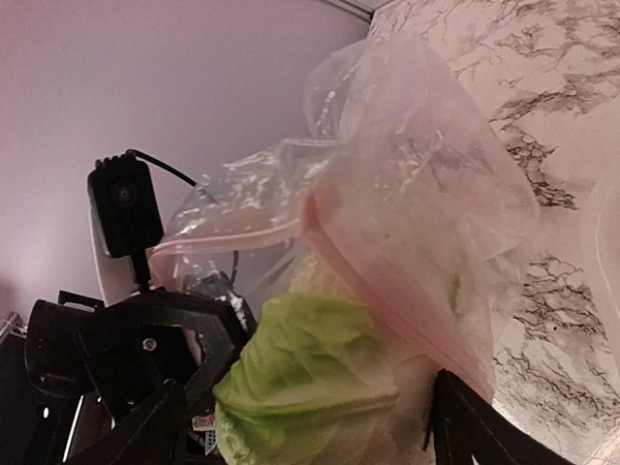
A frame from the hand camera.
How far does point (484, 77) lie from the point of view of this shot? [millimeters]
311
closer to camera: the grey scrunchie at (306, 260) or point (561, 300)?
not visible
